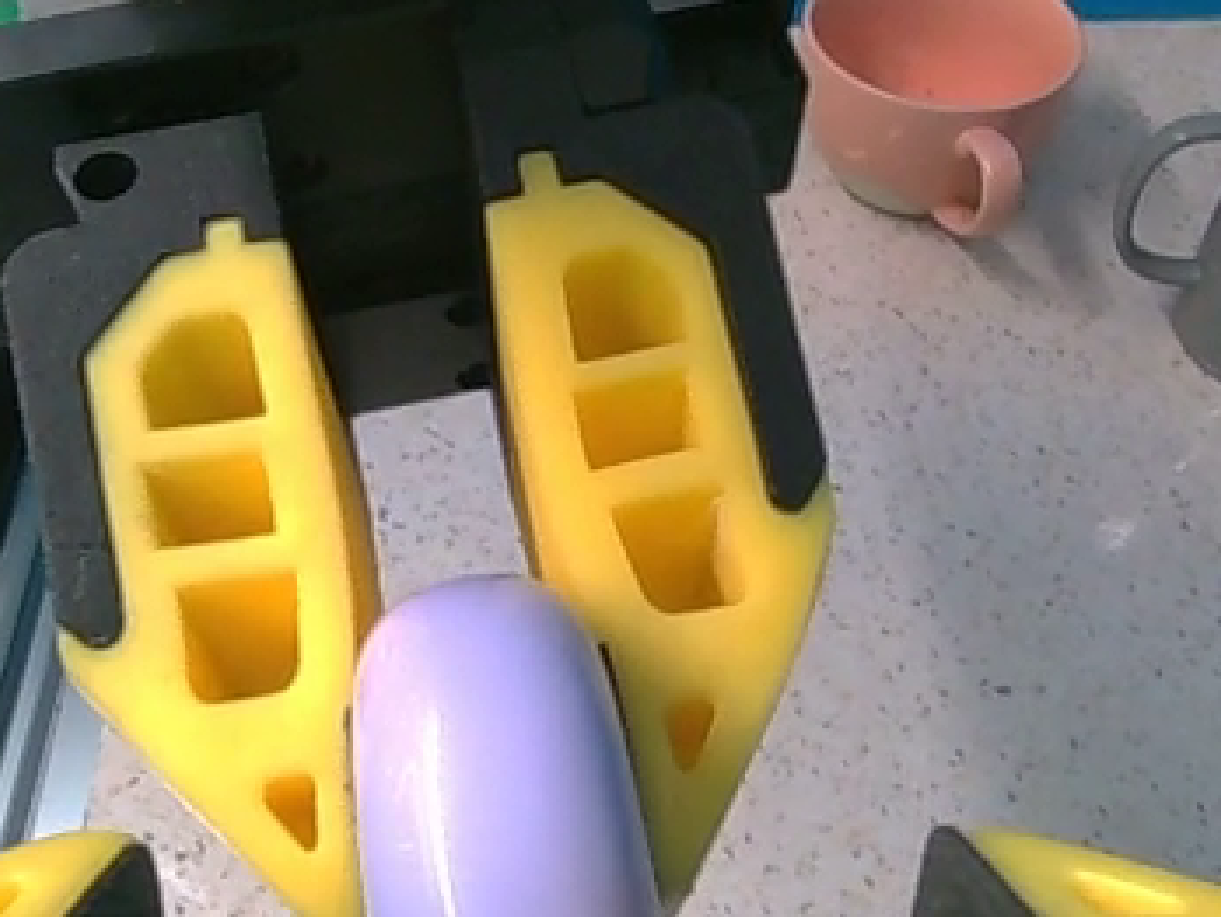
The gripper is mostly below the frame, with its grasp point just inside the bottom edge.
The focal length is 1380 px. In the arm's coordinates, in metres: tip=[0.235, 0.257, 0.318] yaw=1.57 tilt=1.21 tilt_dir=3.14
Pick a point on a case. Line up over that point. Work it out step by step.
Case: at (516, 904)
Where the gripper would land: (539, 901)
Offset right in the picture ≈ -0.001 m
Offset up in the picture ≈ -0.002 m
Picture right, in the arm's axes = (cos(yaw), sin(yaw)) = (cos(1.57), sin(1.57)) = (0.001, 1.000)
Picture up, in the arm's axes = (-sin(yaw), cos(yaw)) = (-1.000, 0.001)
Move = offset right × picture right + offset up × picture up = -0.001 × (0.001, 1.000) + (-0.002) × (-1.000, 0.001) = (0.002, -0.001) m
Target = tip + move = (0.235, 0.257) + (0.002, -0.001) = (0.237, 0.256) m
Distance to move = √(0.002² + (-0.001)²) = 0.002 m
Already lined up (within 0.02 m)? 0.002 < 0.02, so yes
